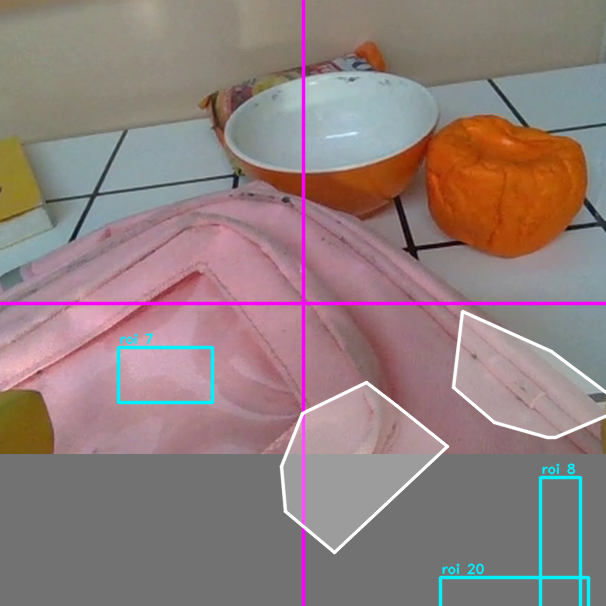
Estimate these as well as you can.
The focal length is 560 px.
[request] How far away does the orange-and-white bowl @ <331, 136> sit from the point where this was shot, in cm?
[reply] Approximately 34.9 centimetres
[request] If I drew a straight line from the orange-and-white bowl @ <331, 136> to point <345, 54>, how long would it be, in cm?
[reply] Approximately 15.3 centimetres
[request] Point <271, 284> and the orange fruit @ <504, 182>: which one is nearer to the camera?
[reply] Point <271, 284>
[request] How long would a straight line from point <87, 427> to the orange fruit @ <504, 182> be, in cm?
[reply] Approximately 19.3 centimetres
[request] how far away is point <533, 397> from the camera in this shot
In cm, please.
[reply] Approximately 14.5 centimetres
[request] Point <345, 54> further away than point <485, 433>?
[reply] Yes
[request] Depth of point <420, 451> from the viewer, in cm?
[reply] Approximately 13.9 centimetres
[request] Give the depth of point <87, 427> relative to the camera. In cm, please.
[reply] Approximately 17.2 centimetres
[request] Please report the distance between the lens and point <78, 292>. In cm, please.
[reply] Approximately 19.7 centimetres
